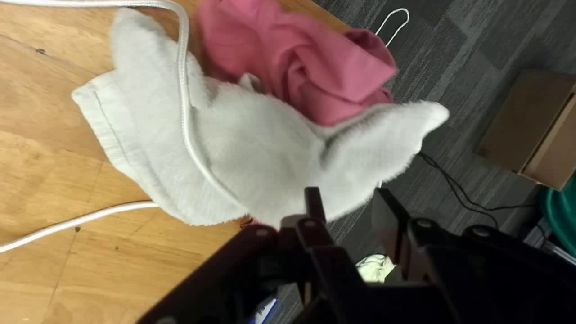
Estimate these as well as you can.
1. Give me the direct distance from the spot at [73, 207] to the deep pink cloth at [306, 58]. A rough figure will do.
26 cm
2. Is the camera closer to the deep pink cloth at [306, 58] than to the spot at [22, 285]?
yes
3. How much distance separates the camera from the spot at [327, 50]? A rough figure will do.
26 cm
